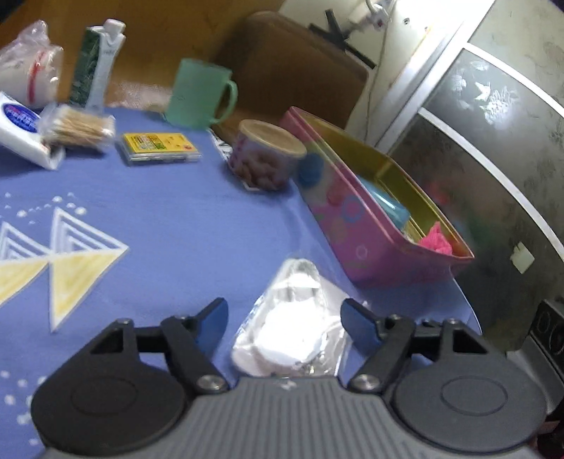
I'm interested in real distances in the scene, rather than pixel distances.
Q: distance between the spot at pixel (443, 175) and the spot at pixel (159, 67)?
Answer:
About 654 mm.
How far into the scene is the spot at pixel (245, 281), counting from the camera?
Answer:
Somewhere near 171 mm.
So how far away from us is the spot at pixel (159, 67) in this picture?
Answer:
About 316 mm from the camera.
